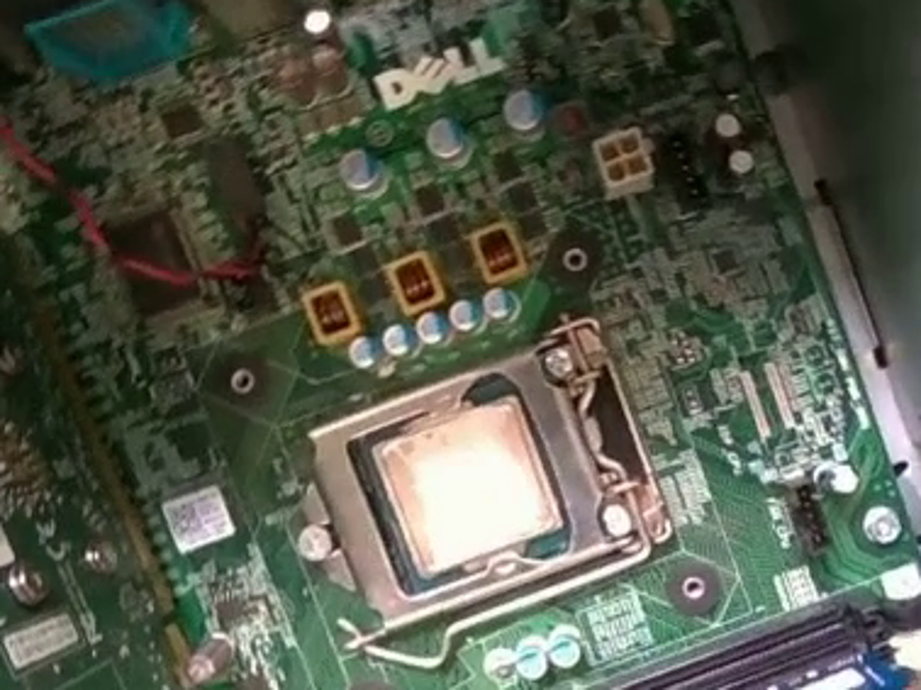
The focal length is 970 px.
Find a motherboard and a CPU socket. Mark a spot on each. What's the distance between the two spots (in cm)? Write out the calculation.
Motherboard: at (347, 405), depth ~ 20.4 cm
CPU socket: at (488, 491), depth ~ 20.3 cm
Offset in the image plane ~ 3.5 cm
Depth offset = 20.4 - 20.3 = 0.1 cm
Straight-line distance = sqrt(offset in the image plane**2 + depth offset**2) = sqrt(3.5**2 + 0.1**2) = 3.5 cm
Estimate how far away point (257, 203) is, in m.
0.20
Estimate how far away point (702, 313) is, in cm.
20.7
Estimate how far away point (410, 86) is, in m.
0.20
